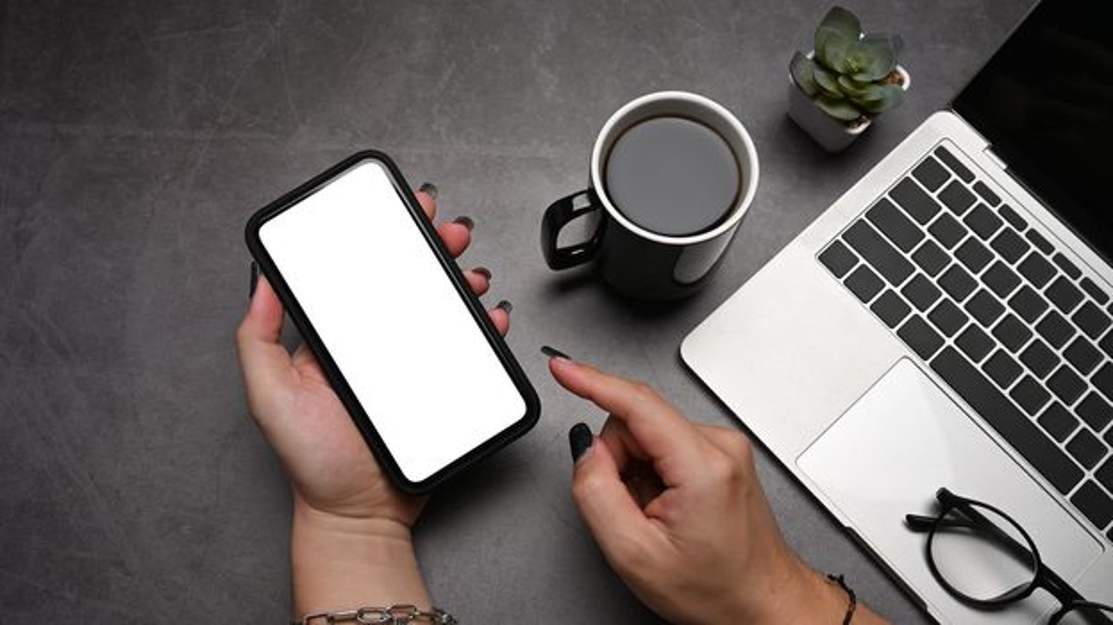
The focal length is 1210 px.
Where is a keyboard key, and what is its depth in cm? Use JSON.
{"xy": [1006, 420], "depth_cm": 56.5}
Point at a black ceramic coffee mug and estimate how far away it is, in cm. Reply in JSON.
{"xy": [658, 197], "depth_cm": 53.0}
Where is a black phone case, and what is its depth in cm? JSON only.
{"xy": [327, 358], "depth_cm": 53.5}
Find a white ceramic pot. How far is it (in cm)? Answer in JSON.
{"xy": [826, 122], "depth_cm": 58.5}
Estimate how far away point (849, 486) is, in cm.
56.2
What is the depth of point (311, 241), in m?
0.54
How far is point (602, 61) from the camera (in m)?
0.62
